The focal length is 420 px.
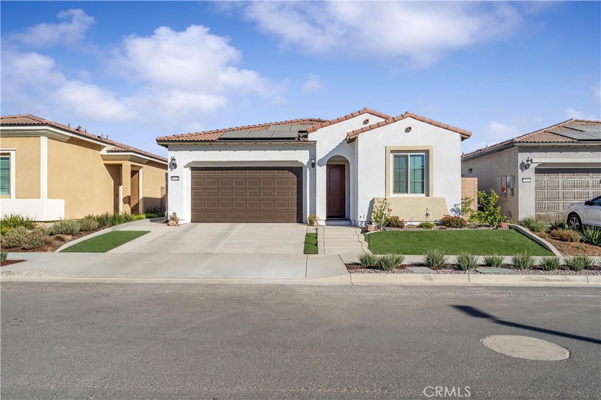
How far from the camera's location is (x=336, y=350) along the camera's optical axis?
4.97 meters

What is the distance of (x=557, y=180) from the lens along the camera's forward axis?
17.5 metres

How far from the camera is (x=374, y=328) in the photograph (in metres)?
5.83

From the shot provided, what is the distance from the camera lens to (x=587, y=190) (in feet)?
57.4

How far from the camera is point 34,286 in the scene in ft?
29.1

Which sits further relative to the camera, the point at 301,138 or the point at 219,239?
the point at 301,138

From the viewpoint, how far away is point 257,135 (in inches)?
717

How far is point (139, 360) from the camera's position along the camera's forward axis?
15.2 feet

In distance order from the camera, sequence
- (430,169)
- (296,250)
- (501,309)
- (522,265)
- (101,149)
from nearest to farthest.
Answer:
(501,309) → (522,265) → (296,250) → (430,169) → (101,149)

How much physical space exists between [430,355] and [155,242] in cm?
1145

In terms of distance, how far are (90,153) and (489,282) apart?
17754 millimetres

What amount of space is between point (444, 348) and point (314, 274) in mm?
5026

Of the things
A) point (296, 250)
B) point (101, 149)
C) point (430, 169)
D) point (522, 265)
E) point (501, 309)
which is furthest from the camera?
point (101, 149)

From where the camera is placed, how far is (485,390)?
396cm

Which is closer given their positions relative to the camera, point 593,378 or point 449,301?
point 593,378

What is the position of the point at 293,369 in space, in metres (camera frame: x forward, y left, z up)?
(4.42, 0.08, -1.78)

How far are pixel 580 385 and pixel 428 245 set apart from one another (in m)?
9.24

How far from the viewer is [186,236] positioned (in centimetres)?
1528

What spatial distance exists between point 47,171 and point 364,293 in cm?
1420

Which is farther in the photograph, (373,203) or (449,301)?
(373,203)

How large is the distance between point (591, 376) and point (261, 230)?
12626 millimetres

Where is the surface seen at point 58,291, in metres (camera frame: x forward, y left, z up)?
(8.28, 4.74, -1.80)

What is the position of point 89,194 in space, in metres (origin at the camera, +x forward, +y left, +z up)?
(19.39, 9.70, 0.26)
